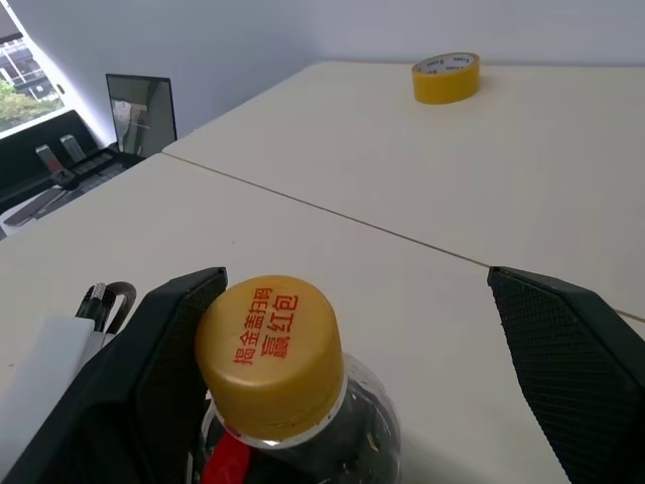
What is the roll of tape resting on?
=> A white tabletop
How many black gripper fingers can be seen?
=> Two
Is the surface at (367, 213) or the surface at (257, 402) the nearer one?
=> surface at (257, 402)
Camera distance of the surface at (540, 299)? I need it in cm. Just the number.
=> 7.9
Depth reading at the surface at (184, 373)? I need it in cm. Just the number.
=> 7.2
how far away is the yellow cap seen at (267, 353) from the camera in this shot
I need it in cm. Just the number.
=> 7.6
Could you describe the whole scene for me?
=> A black gripper is positioned over a white tabletop, with a bottle with a yellow cap and red Chinese writing close to the camera between its fingers. A roll of yellow tape sits farther back near a pale wall, and a white object with dark pen-like items is at the left. Part of a window and some dark equipment can be seen in the upper left.
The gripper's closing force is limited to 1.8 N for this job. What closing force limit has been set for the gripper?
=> The gripper's closing force limit is 1.8 N.
